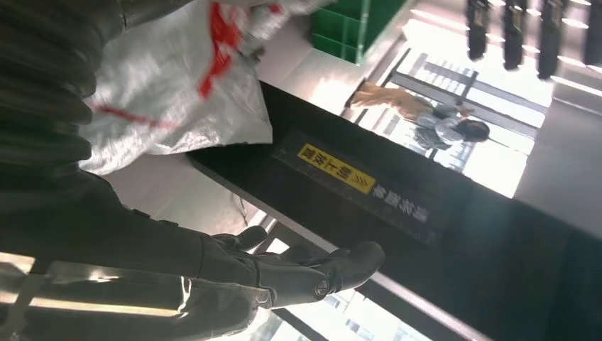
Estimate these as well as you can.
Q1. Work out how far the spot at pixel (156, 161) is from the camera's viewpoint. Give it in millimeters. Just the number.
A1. 284

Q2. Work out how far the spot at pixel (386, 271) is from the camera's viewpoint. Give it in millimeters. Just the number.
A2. 279

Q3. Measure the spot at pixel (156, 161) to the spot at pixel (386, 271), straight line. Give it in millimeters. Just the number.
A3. 236

